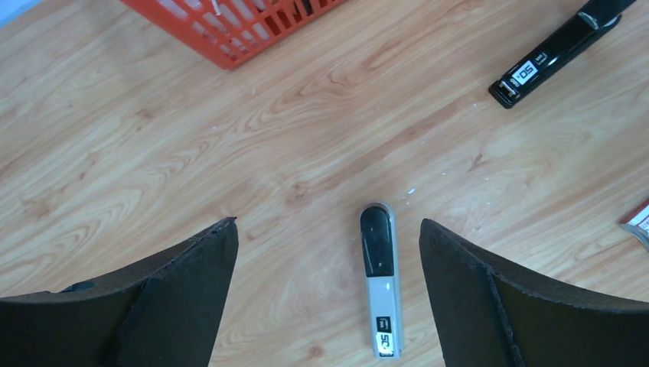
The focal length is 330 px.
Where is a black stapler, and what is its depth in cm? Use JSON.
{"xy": [562, 50], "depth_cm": 30.4}
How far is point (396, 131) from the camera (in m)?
0.364
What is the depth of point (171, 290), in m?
0.087
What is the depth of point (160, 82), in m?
0.417
